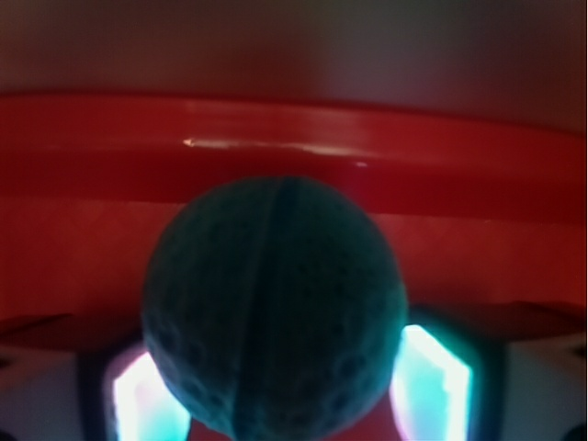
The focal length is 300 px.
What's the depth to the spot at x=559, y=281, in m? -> 0.086 m.
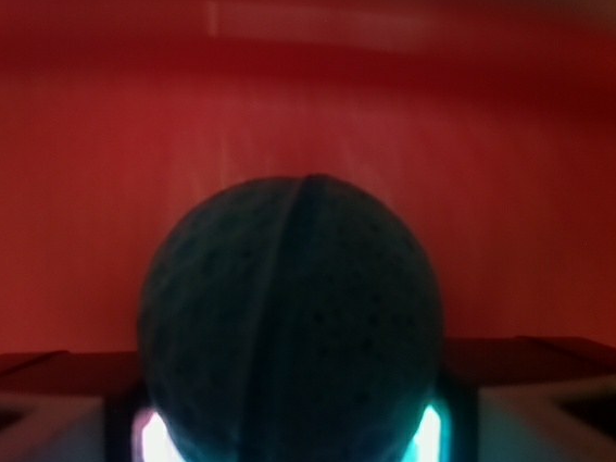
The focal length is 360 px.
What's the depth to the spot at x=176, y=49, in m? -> 0.085 m.
